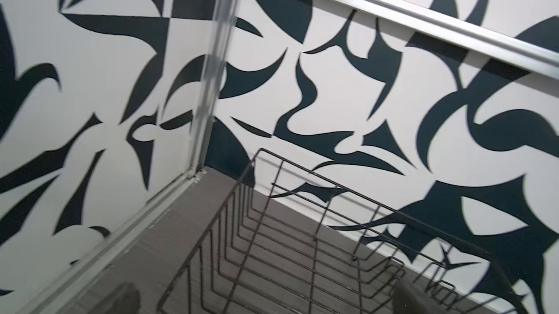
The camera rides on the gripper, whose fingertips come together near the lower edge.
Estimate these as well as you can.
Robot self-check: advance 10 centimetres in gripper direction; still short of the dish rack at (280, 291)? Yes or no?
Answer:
Yes
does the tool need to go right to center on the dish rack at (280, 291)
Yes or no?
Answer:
Yes
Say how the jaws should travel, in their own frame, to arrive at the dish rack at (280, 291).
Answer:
Right: 3.1 centimetres / down: 27.1 centimetres / forward: 20.2 centimetres
